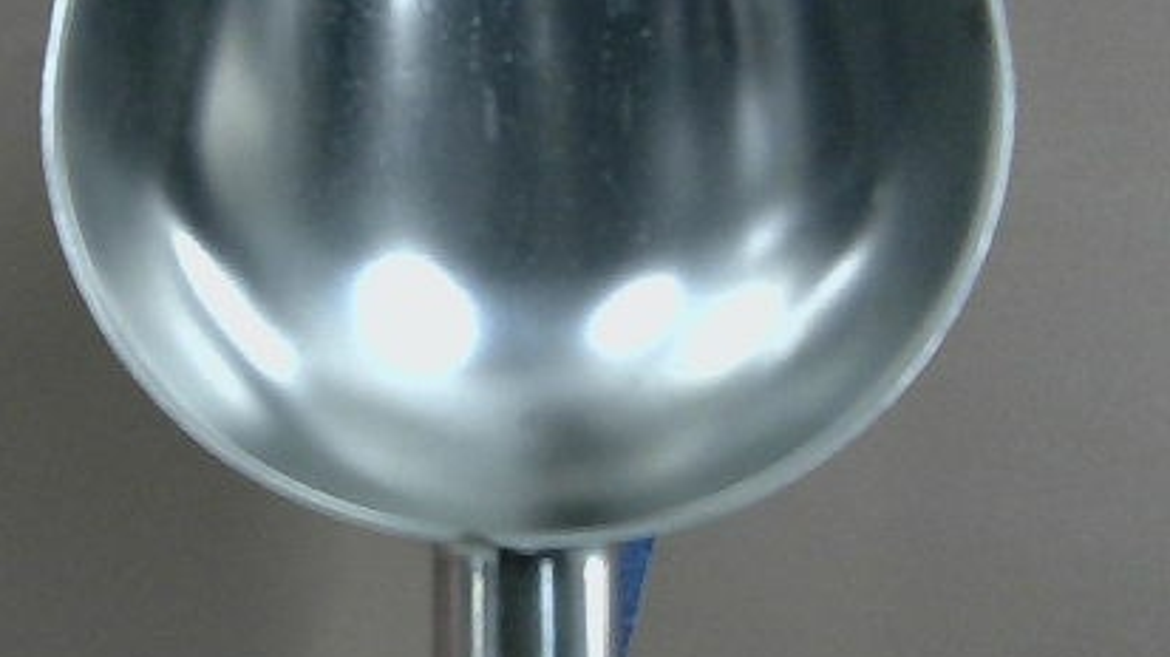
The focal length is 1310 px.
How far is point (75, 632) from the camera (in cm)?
30.3
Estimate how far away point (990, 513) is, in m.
0.32
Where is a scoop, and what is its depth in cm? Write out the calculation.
Position in the image: (531, 89)
Opposite edges: (123, 356), (927, 356)
Span in the image = 927 - 123 = 804 px
Real span ~ 8.6 cm
Depth = focal length * real span / span in the image = 1310 * 8.6 / 804 = 14.0 cm
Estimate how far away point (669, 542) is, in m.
0.32
